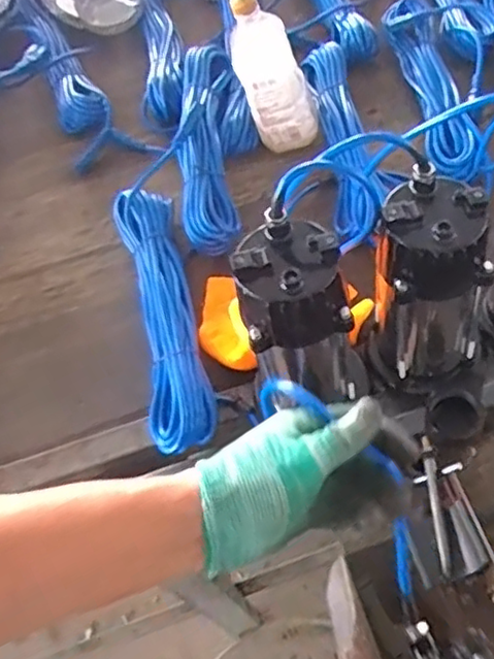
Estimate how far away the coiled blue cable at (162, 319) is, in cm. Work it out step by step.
Edge pixels: (139, 189), (184, 451)
Physical size ≈ 30.5 cm
Size in pixels = √((184 − 139)² + (451 − 189)²) = 266 px
Focal length ≈ 660 px
Depth = focal length × physical size ÷ size in pixels = 660 × 30.5 ÷ 266 = 75.7 cm
